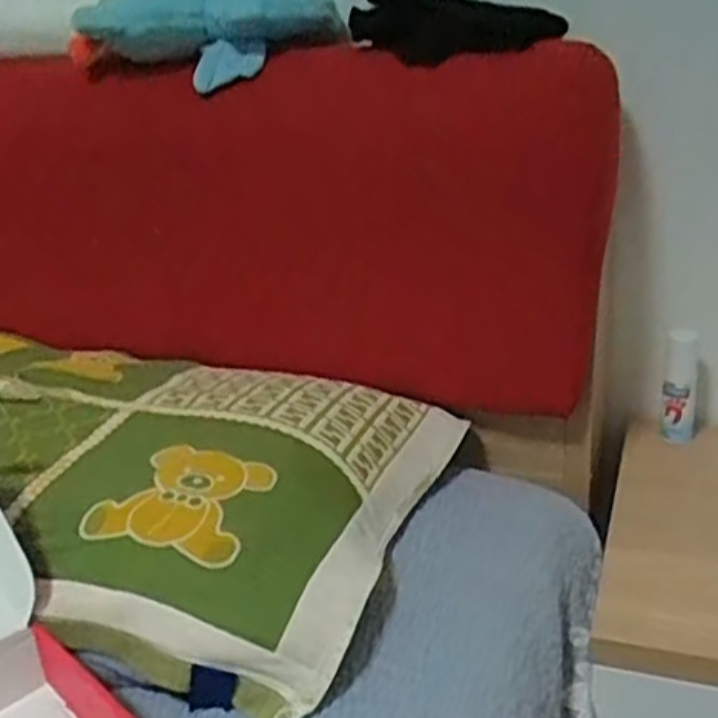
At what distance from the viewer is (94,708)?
0.526m

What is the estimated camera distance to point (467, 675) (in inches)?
23.37

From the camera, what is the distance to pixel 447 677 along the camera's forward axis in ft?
1.931

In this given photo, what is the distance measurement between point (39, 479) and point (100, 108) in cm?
39.3

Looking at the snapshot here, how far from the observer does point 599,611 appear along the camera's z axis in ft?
2.198

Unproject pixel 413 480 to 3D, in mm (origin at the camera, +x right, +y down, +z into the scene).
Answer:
(48, 108, 776)

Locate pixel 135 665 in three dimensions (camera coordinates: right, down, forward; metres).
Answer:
(-0.142, 0.194, 0.564)

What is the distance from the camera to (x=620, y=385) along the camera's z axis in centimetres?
113.8

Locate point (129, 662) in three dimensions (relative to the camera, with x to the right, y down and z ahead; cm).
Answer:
(-14.6, 19.3, 56.6)

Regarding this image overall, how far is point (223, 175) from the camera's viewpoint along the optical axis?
2.891 feet

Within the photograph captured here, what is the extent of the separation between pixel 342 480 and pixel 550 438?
273mm

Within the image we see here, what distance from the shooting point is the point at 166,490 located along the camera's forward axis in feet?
2.012

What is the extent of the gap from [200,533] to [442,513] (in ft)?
0.884

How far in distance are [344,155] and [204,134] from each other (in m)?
0.135

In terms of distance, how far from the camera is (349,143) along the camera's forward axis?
85.1 cm

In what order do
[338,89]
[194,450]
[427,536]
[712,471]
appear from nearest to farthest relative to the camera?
1. [194,450]
2. [427,536]
3. [338,89]
4. [712,471]

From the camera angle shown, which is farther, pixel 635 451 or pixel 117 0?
pixel 635 451

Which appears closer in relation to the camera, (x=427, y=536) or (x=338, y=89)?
(x=427, y=536)

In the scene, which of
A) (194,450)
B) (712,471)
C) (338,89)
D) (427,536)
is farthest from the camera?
(712,471)

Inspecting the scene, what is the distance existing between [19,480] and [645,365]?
0.717 m

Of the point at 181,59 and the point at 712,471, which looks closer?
the point at 181,59

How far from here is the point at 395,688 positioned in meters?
0.570

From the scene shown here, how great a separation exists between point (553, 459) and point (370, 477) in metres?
0.247
